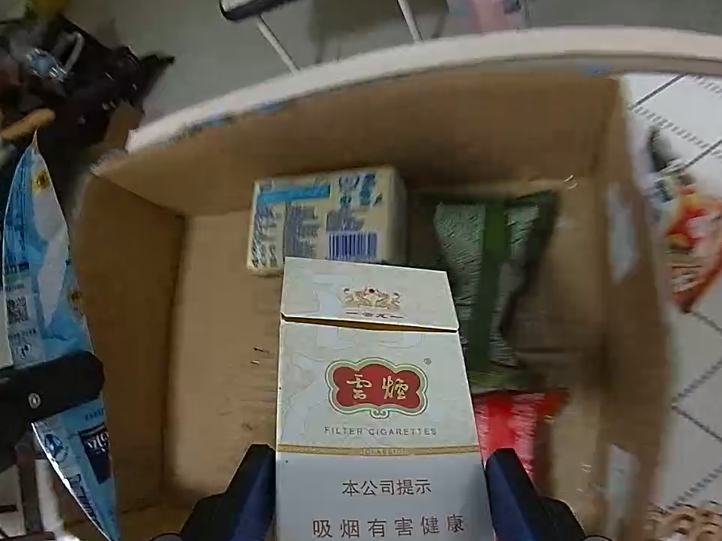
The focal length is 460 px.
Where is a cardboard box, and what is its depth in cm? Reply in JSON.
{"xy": [382, 497], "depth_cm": 11.5}
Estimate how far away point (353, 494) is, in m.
0.114
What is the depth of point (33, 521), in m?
1.556
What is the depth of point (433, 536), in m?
0.112
